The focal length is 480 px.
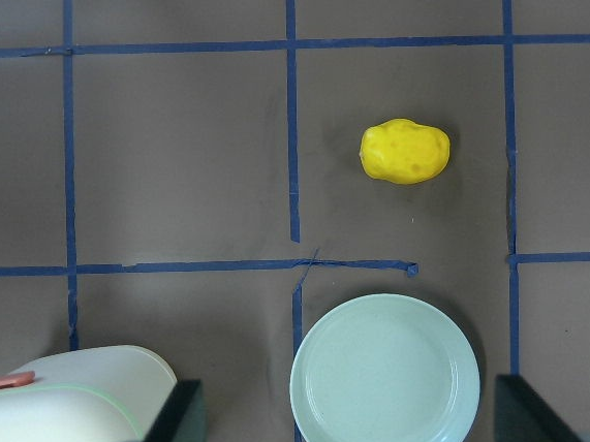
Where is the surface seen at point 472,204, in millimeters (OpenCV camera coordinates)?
(195, -18, 520)

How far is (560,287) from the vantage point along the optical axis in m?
0.520

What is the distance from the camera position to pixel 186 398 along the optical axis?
135 mm

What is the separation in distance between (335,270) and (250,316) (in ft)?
0.350

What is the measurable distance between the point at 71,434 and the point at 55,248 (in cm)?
23.8

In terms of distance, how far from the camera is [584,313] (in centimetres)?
52.0

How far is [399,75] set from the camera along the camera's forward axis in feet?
1.700

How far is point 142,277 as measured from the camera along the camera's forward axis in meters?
0.536

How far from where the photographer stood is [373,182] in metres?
0.523

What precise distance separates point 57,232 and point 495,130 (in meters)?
0.493

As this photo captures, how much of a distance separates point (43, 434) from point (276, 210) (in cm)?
29.0

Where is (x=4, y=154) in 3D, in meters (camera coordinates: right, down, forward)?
(-0.319, -0.073, 0.535)

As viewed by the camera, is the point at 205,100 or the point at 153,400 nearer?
the point at 153,400

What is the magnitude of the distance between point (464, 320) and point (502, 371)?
0.232ft

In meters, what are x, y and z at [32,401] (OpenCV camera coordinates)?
(-0.198, 0.136, 0.370)

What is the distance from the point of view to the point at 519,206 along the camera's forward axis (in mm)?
519

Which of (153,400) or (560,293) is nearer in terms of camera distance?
(153,400)

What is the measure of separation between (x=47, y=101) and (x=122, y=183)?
0.398ft

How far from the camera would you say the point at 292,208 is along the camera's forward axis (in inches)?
20.77

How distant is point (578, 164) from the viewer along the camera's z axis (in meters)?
0.515
